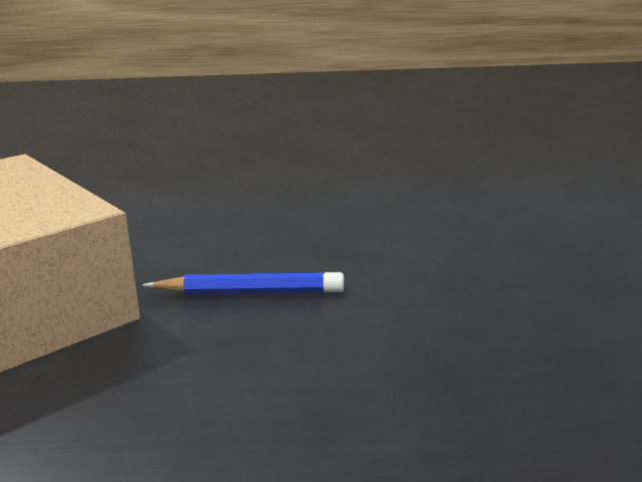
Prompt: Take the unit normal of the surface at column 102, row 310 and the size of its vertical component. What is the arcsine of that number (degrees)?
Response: 0

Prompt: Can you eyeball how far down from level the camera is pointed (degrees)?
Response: 24

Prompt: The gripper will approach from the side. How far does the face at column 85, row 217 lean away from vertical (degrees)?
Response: 88

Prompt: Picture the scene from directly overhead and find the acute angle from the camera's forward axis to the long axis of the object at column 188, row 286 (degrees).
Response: 89

